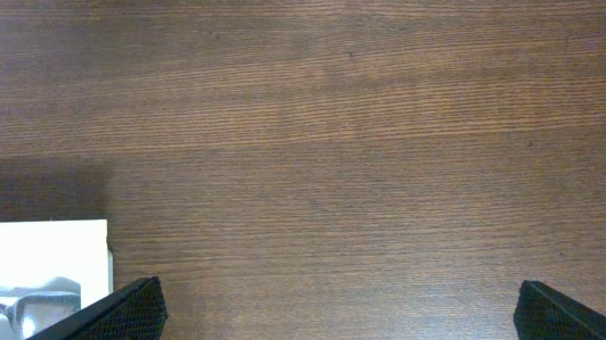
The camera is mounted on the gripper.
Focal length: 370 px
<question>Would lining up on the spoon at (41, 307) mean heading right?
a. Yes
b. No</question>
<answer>b. No</answer>
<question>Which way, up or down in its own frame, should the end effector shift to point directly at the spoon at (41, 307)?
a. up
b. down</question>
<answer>b. down</answer>
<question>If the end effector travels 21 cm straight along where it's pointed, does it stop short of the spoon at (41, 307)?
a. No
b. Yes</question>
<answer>a. No</answer>
